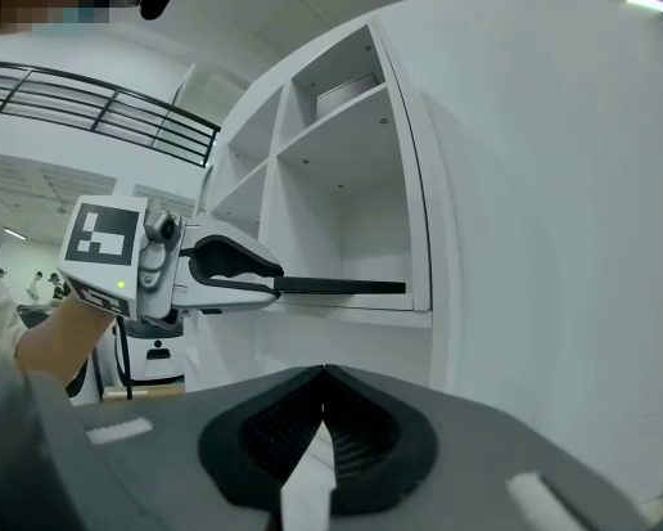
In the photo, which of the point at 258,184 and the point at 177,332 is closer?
the point at 258,184

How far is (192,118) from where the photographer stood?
200.9cm

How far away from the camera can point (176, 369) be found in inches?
41.04

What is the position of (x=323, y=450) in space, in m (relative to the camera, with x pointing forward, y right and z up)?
(0.438, -0.022, -0.545)

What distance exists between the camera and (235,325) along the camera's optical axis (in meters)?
0.676

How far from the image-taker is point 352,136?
13.17 inches

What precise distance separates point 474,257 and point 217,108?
3686 mm

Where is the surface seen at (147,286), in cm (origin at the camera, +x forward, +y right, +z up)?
(12.3, -15.1, -1.5)

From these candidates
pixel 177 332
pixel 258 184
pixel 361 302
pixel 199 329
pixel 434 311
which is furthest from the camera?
pixel 177 332

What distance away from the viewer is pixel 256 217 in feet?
2.355

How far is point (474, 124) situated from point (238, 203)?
71.8 cm

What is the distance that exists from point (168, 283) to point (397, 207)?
0.460 metres

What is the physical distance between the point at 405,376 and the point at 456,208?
38.7 cm

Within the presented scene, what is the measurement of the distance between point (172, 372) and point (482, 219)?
1783 mm

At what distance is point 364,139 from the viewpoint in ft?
1.111

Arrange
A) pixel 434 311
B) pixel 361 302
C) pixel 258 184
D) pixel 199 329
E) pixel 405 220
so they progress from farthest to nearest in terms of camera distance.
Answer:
pixel 199 329, pixel 258 184, pixel 405 220, pixel 361 302, pixel 434 311

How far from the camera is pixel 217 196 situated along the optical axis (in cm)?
67.4

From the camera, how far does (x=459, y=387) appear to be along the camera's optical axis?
0.317 meters

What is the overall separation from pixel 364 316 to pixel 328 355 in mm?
378

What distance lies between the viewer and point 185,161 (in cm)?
187.0

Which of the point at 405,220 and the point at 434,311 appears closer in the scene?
the point at 434,311

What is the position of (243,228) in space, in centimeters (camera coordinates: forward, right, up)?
(73.8, -35.3, 15.2)

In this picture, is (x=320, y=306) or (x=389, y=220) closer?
(x=320, y=306)
